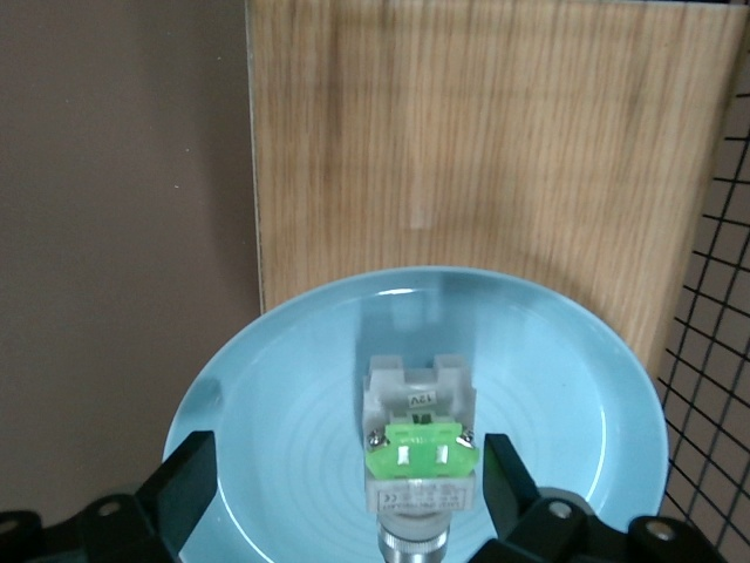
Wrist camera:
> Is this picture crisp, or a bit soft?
It's a bit soft, so the fine details aren't very crisp.
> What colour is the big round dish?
The dish is light blue.
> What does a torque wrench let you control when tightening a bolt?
How much twisting force is applied
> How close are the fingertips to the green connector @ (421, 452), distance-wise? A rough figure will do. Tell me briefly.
3 centimeters from the fingertips.
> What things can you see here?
A round dish, an electrical-looking part, a wooden board, black gripper fingers and a wire grid
